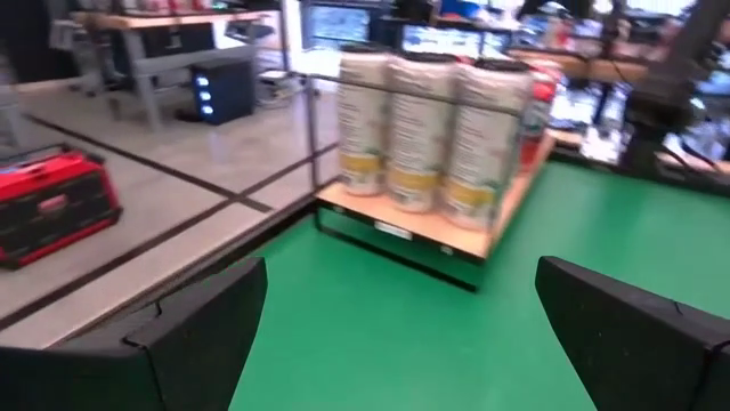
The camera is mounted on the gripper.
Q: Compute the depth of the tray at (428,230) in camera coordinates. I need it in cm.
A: about 37.8 centimetres
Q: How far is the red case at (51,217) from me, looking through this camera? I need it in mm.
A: about 1582 millimetres
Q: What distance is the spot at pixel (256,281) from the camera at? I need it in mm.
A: about 97 millimetres
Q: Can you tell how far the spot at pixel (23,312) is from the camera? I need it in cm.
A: about 133.5 centimetres
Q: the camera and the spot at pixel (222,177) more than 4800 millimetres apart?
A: no
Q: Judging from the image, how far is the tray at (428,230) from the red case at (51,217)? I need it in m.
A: about 1.876 metres
